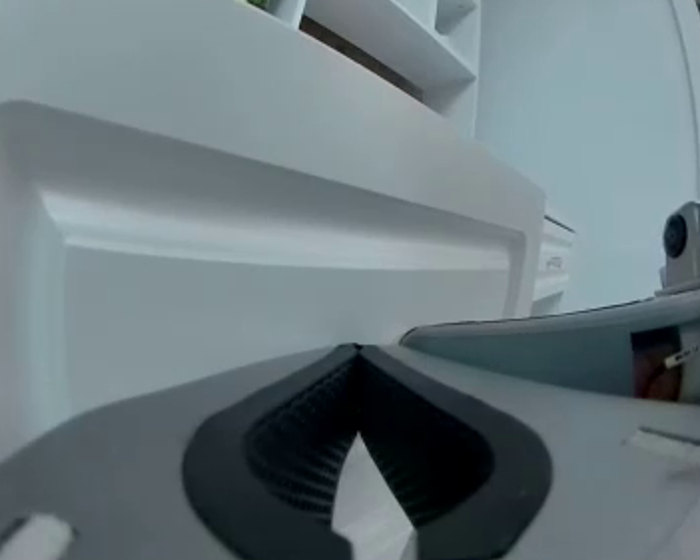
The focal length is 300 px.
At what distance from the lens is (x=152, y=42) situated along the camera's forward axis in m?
0.061

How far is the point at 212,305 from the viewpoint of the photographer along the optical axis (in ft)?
0.335

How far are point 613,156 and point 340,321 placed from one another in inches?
48.41

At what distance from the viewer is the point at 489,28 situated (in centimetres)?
105.1

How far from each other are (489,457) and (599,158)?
124.9 centimetres

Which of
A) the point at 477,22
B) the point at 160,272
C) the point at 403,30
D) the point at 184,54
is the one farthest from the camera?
the point at 477,22

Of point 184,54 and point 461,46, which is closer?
point 184,54

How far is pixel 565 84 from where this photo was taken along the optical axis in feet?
2.835

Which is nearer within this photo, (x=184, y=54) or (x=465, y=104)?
(x=184, y=54)

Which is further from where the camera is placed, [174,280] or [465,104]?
[465,104]

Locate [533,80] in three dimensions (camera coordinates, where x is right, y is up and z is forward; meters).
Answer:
(0.788, 0.808, 0.952)

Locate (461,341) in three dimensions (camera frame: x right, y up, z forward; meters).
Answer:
(0.036, -0.021, 0.097)

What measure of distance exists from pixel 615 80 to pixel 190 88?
1.401 meters

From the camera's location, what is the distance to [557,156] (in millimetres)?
939

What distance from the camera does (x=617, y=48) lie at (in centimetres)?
68.4

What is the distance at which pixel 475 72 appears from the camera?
2.756 feet

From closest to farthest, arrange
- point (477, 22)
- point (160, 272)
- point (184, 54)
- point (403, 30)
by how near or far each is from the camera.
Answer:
1. point (184, 54)
2. point (160, 272)
3. point (403, 30)
4. point (477, 22)

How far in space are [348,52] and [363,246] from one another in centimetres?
105.1

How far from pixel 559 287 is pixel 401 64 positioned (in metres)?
0.882

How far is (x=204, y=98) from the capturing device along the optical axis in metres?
0.076

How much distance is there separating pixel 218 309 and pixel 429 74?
3.768 feet

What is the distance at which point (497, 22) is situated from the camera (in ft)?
3.342

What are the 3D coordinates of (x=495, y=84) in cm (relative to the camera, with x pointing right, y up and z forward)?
(66.9, 85.9, 107.6)
